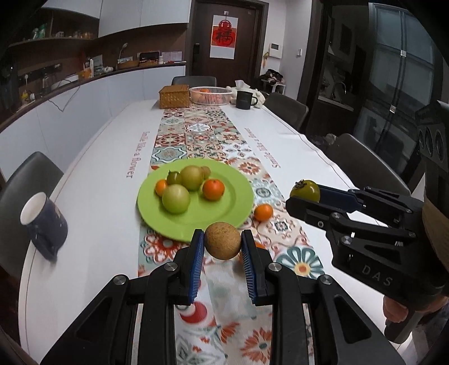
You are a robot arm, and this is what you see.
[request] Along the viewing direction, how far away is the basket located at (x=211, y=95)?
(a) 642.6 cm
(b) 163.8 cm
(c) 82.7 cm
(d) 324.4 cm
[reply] (c)
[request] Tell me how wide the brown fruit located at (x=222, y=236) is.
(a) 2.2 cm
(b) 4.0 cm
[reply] (a)
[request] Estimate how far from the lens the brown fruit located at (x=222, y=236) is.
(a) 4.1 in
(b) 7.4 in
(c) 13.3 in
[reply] (a)
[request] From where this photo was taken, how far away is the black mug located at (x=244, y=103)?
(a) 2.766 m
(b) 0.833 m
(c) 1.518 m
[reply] (b)
